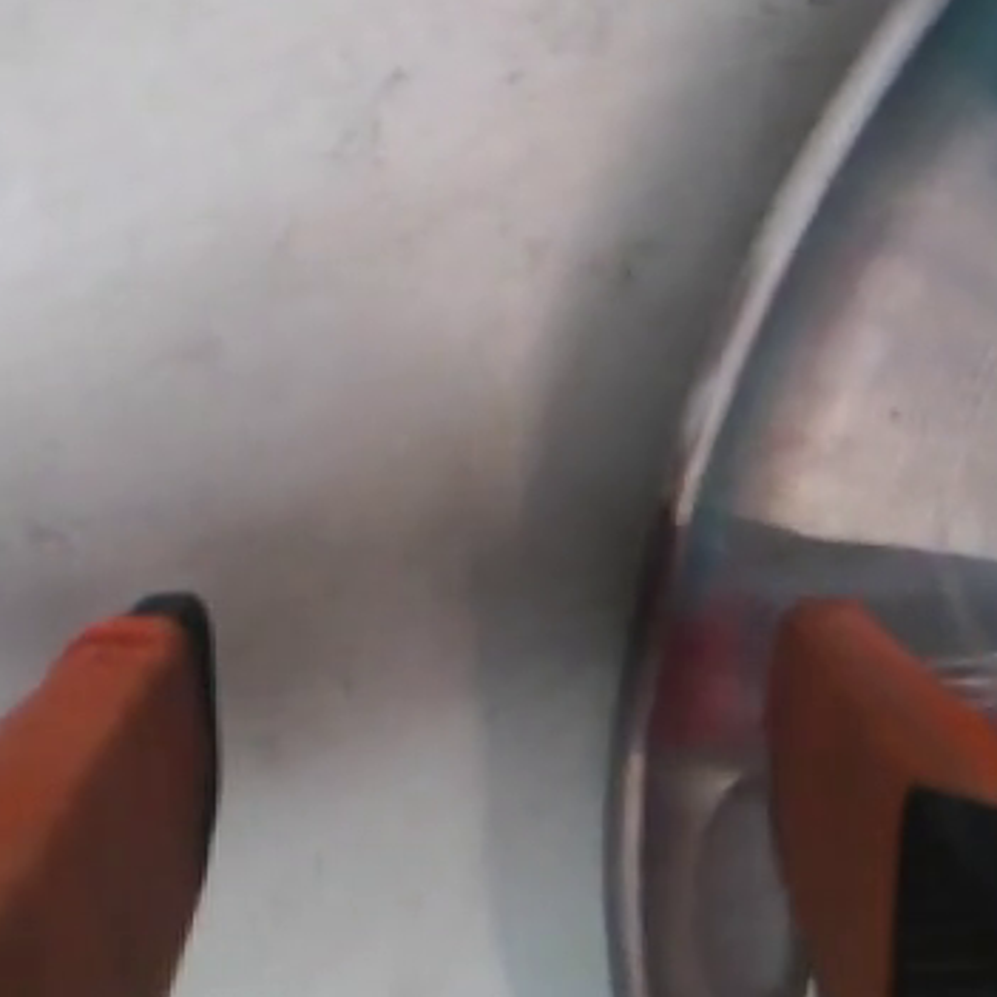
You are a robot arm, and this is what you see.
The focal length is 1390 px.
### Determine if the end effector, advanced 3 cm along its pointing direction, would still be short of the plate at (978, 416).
yes

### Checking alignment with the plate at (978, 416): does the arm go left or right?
right

